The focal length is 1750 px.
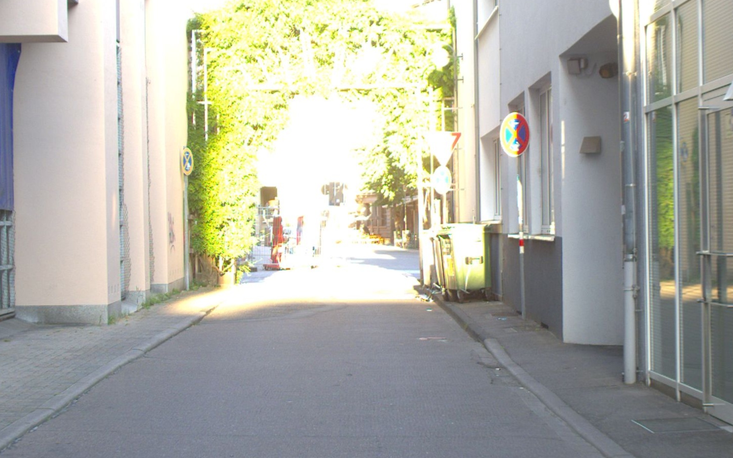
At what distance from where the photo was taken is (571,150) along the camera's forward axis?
2089 centimetres

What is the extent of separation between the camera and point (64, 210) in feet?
81.3

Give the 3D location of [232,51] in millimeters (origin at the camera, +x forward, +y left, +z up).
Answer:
(40383, 3104, 4079)

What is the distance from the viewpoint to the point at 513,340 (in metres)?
21.5

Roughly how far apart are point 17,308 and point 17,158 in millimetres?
2096

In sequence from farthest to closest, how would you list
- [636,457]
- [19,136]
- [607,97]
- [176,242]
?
[176,242], [19,136], [607,97], [636,457]

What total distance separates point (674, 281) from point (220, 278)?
25430 millimetres

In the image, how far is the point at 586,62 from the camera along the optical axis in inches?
805

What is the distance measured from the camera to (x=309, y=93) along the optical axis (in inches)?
1619

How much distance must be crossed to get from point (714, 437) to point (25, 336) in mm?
12450

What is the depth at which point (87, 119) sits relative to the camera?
24.8 m

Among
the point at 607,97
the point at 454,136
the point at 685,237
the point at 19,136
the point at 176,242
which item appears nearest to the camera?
the point at 685,237

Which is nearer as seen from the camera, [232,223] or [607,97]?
[607,97]

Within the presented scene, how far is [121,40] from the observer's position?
25.0 metres

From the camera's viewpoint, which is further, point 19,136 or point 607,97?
point 19,136

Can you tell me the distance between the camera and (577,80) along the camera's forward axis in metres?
20.5

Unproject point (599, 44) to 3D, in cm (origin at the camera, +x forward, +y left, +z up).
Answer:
(1880, -249, 196)

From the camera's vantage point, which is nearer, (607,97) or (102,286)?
(607,97)

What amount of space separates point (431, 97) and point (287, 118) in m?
3.41

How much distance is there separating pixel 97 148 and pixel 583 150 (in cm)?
770

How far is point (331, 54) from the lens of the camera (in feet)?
134

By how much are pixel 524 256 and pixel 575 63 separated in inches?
283

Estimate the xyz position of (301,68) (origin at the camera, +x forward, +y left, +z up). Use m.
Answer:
(40.68, 1.52, 3.71)
